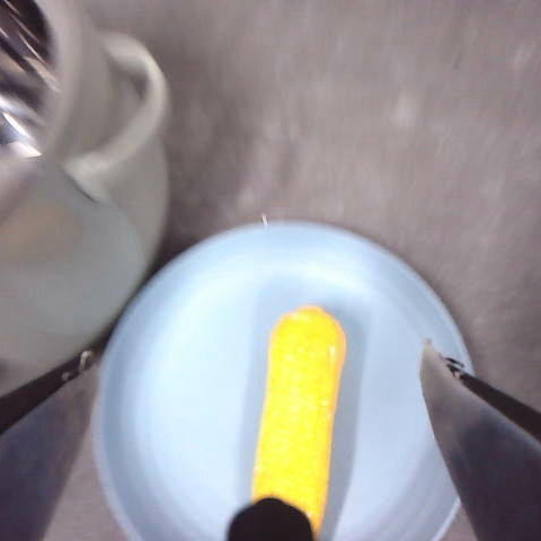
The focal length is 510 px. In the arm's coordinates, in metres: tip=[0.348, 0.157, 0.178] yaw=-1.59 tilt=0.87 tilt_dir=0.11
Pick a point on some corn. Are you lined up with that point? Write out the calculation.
Corn: at (307, 346)
Spot straight below the gripper: (297, 445)
Offset right in the image ~ 0.006 m
Offset up in the image ~ 0.045 m
Image right, in the arm's axes = (cos(yaw), sin(yaw)) = (cos(-1.59), sin(-1.59)) = (-0.019, -1.000)
Image up, in the arm's axes = (-sin(yaw), cos(yaw)) = (1.000, -0.019)
Move = offset right * image right + offset up * image up = 0.006 * (-0.019, -1.000) + 0.045 * (1.000, -0.019) = (0.045, -0.007) m
Target = tip + move = (0.348, 0.157) + (0.045, -0.007) = (0.393, 0.150) m
Distance to move = sqrt(0.045**2 + (-0.007)**2) = 0.046 m
Lined up (within 0.02 m)? 0.046 >= 0.02, so no
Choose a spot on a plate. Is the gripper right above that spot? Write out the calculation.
Plate: at (184, 360)
Spot straight below the gripper: (297, 445)
Offset right in the image ~ -0.068 m
Offset up in the image ~ 0.053 m
Image right, in the arm's axes = (cos(yaw), sin(yaw)) = (cos(-1.59), sin(-1.59)) = (-0.019, -1.000)
Image up, in the arm's axes = (-sin(yaw), cos(yaw)) = (1.000, -0.019)
Move = offset right * image right + offset up * image up = -0.068 * (-0.019, -1.000) + 0.053 * (1.000, -0.019) = (0.054, 0.067) m
Target = tip + move = (0.348, 0.157) + (0.054, 0.067) = (0.402, 0.224) m
Distance to move = sqrt(0.054**2 + 0.067**2) = 0.086 m
Lined up (within 0.02 m)? 0.086 >= 0.02, so no
